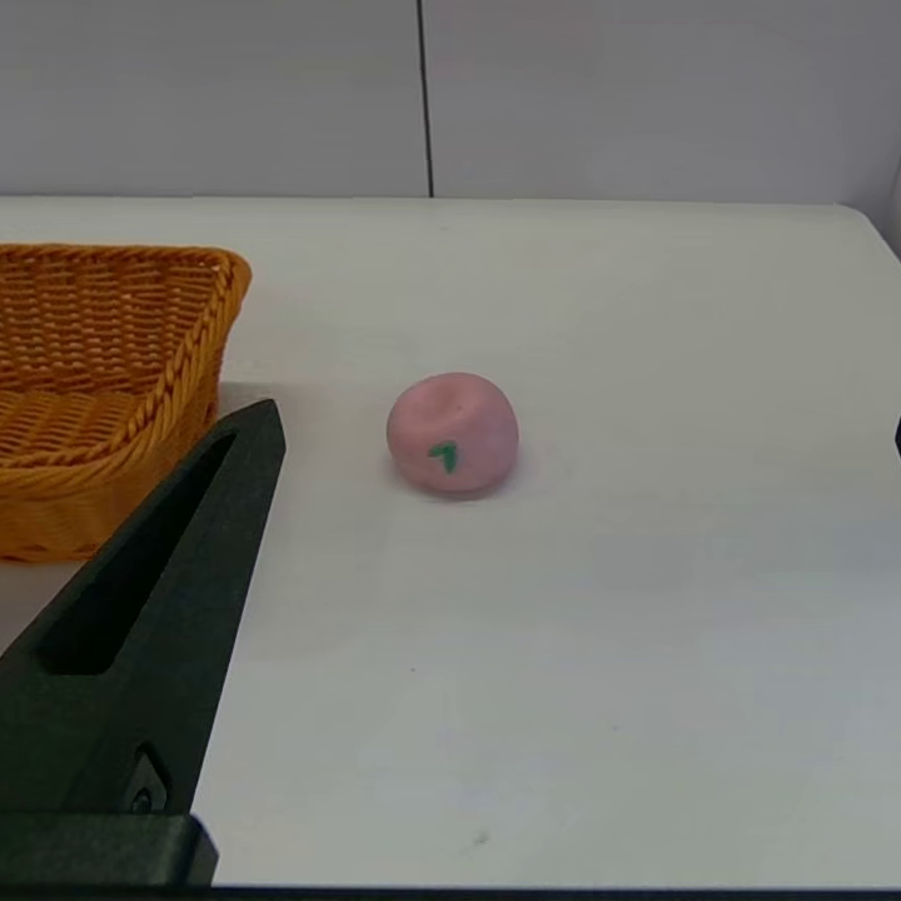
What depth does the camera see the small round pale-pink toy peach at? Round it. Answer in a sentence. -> It's 35cm away.
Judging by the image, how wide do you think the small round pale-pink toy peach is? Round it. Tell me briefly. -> About 6cm across.
